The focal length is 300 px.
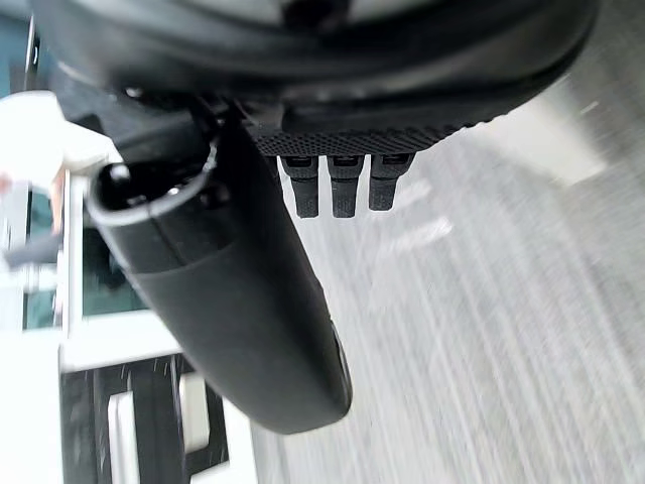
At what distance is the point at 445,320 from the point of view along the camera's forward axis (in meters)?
0.69

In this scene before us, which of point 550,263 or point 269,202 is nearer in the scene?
point 269,202

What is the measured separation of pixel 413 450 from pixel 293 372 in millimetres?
875

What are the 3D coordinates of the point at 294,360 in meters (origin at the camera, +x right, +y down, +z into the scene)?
(-0.007, 0.025, 0.066)

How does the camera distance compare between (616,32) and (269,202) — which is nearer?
(269,202)

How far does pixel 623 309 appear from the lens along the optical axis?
45.4 cm

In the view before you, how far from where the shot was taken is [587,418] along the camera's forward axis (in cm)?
49.0

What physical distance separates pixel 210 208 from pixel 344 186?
0.331 feet

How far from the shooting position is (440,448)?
704 mm

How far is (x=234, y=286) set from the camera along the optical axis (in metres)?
0.05

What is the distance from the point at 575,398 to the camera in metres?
0.50

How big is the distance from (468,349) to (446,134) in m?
0.69

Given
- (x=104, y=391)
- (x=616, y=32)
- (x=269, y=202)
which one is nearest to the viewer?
(x=269, y=202)

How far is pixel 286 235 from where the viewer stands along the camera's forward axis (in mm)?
60

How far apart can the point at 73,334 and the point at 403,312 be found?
1253 mm

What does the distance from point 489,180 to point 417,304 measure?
32.5 cm

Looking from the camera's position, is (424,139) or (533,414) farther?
(533,414)

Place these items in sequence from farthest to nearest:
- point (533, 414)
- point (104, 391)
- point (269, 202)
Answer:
1. point (104, 391)
2. point (533, 414)
3. point (269, 202)

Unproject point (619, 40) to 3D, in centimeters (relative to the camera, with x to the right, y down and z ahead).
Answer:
(44.5, -31.3, 44.2)

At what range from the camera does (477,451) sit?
637mm

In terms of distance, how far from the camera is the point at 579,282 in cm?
49.7

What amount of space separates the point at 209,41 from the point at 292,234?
0.04 meters

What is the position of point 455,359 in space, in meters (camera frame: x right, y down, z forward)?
(0.285, 0.251, 0.675)
